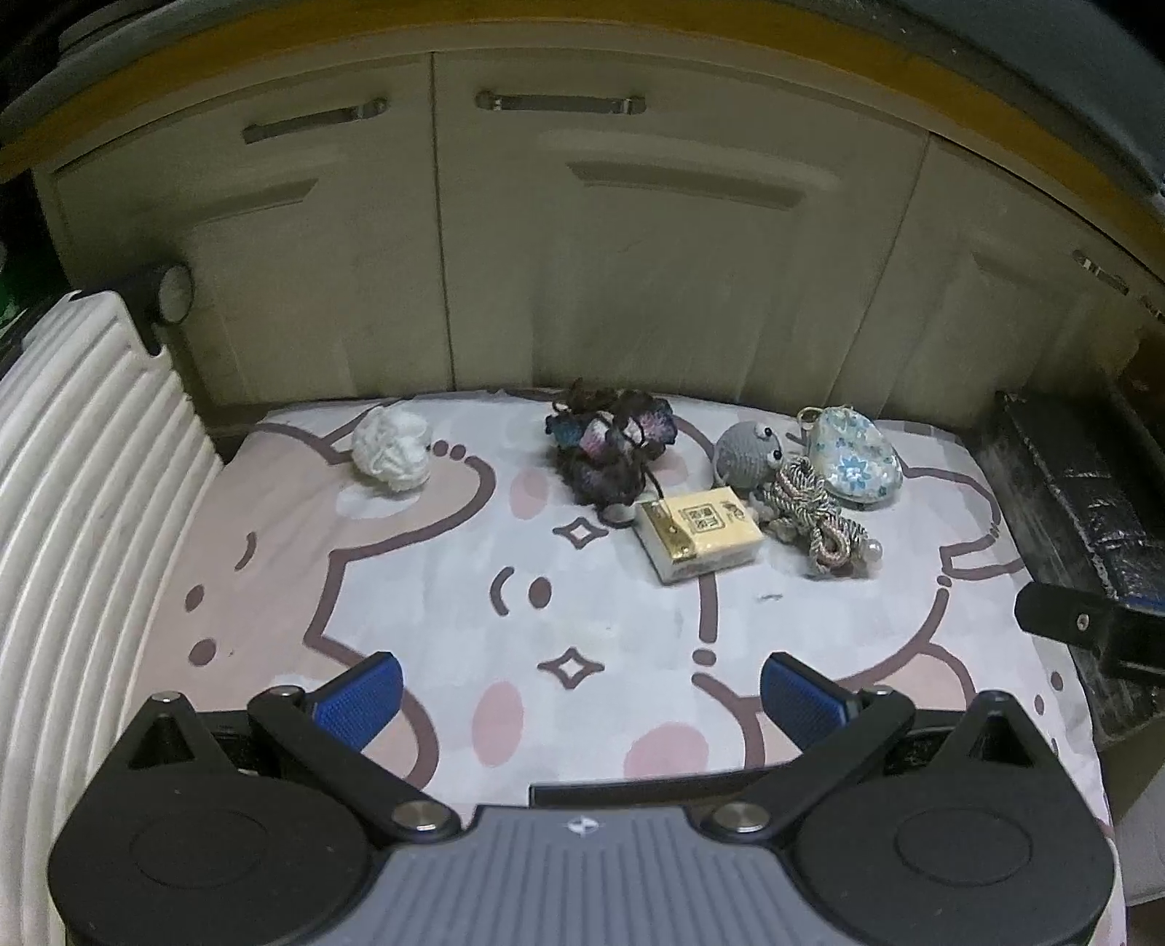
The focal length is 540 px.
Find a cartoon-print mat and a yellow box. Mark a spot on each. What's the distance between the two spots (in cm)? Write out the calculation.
Cartoon-print mat: pixel (452, 582), depth ≈ 33.2 cm
Yellow box: pixel (698, 533), depth ≈ 33.9 cm
Gap across the image ≈ 15.8 cm
Depth gap = 33.9 - 33.2 = 0.7 cm
Distance = √(gap across the image² + depth gap²) = √(15.8² + 0.7²) = 15.8 cm
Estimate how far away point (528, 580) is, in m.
0.338
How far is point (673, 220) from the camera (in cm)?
33.1
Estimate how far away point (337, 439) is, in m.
0.402
